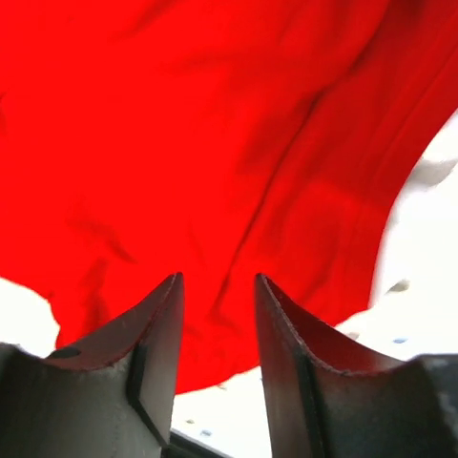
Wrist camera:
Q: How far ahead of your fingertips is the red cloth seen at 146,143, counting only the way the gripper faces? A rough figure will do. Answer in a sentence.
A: Looking down the gripper's axis, the fingertips are behind the red cloth seen at 146,143 by 0.09 m.
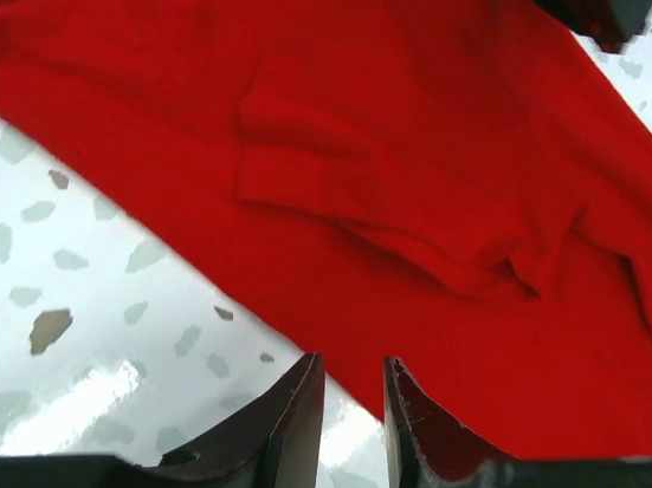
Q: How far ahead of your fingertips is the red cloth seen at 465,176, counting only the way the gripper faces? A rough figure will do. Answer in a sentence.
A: Looking down the gripper's axis, the fingertips are behind the red cloth seen at 465,176 by 0.11 m.
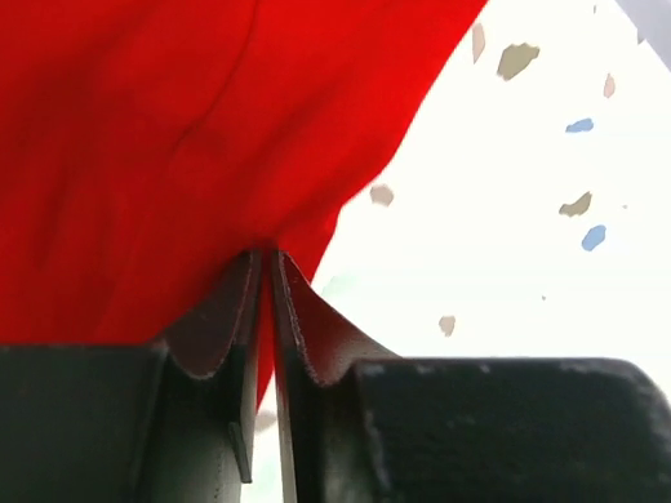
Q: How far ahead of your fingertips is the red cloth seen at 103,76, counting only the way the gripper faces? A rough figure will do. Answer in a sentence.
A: Looking down the gripper's axis, the fingertips are behind the red cloth seen at 103,76 by 0.02 m.
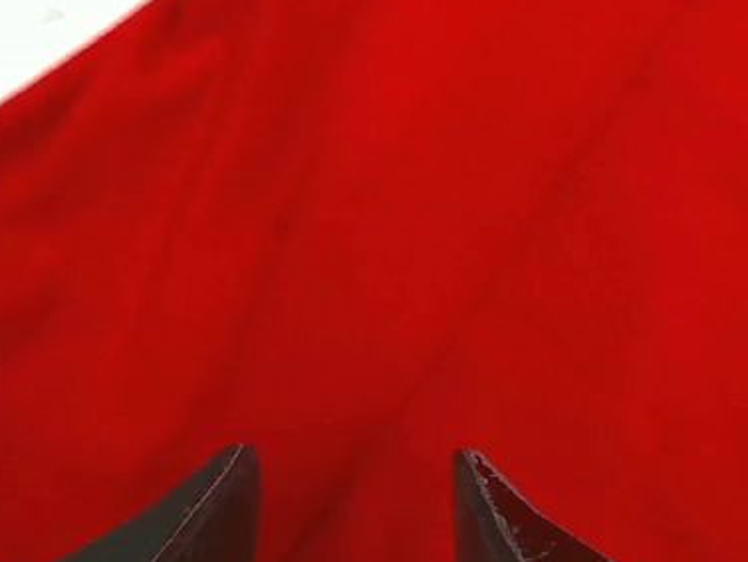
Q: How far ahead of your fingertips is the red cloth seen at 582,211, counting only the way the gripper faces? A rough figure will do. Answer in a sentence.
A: Looking down the gripper's axis, the fingertips are behind the red cloth seen at 582,211 by 0.08 m.
